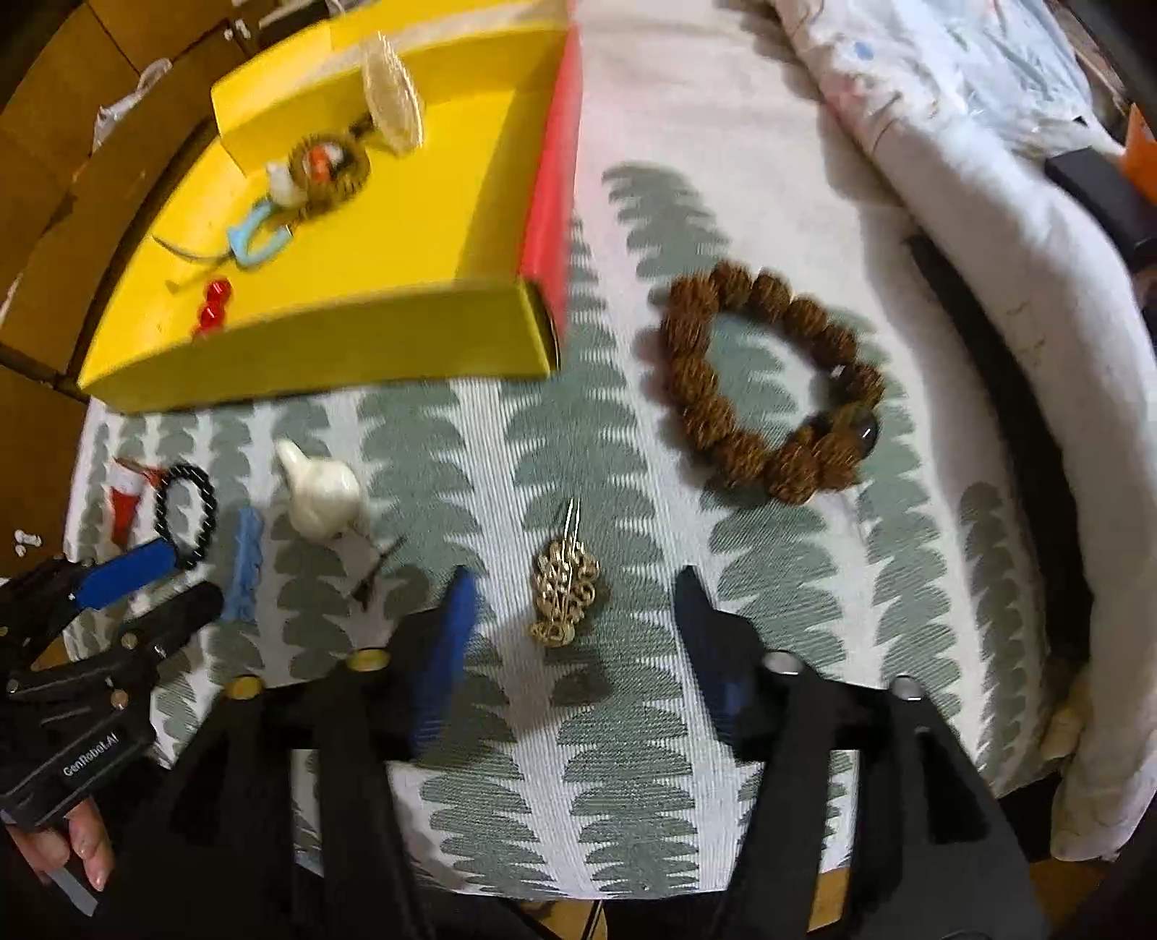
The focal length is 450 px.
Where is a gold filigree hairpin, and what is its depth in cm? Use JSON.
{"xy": [565, 594], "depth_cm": 15.2}
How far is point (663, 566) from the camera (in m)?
0.149
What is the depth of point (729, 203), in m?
0.189
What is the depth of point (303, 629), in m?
0.164
